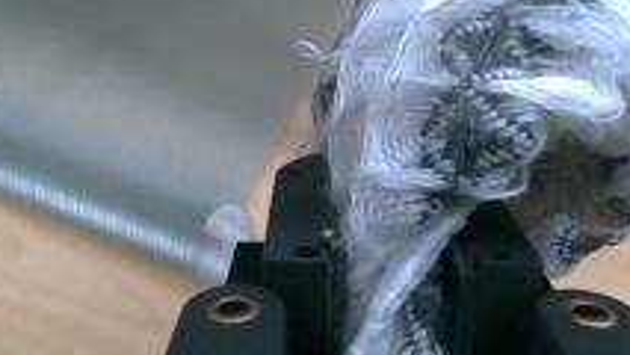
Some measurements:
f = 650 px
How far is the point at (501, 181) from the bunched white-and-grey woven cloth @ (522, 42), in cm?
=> 1.7 cm or so.
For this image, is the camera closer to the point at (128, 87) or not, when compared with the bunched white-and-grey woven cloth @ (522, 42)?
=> No.
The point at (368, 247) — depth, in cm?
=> It's 8.4 cm away.
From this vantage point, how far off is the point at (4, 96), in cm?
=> Somewhere near 22.2 cm.
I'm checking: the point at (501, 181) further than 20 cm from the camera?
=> No.
